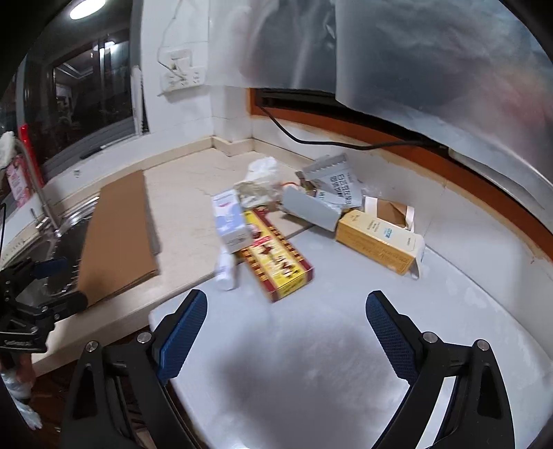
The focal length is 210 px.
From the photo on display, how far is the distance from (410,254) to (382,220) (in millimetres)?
69

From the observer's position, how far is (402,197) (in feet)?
1.085

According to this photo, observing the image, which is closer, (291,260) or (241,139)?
(291,260)

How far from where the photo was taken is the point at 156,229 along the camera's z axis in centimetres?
33.3

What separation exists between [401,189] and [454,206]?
0.102 meters

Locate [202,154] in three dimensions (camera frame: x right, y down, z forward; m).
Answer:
(-0.259, -0.244, 0.609)

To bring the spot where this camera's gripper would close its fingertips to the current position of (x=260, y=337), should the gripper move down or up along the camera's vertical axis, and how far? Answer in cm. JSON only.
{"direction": "down", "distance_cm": 7.8}

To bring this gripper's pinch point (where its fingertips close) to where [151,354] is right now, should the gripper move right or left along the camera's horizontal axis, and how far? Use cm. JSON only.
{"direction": "left", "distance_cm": 5.1}

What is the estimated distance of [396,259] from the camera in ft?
0.876

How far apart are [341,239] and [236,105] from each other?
1.770 ft

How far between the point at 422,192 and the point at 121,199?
61.3 cm

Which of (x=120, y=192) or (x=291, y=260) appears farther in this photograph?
(x=120, y=192)

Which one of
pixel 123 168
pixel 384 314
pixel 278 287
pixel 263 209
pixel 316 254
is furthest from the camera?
pixel 123 168

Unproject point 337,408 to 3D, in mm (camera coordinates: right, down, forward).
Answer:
(52, 171, 148)

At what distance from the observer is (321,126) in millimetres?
417

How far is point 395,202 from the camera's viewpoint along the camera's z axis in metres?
0.314

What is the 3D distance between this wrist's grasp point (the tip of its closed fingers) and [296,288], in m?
0.130

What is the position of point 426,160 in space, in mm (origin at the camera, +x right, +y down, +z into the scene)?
(224, -111, 267)

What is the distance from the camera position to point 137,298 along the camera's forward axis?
224 mm

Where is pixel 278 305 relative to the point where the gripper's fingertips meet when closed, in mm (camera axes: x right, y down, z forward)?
(-8, 51, 113)

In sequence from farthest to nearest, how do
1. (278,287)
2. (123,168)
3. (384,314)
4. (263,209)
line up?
(123,168) > (263,209) > (278,287) > (384,314)

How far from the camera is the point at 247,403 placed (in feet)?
0.502

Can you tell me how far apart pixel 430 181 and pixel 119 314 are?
0.493m

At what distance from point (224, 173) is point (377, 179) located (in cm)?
34.4

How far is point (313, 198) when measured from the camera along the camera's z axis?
0.304 metres

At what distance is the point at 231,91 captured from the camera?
0.541 m

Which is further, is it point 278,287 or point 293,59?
point 293,59
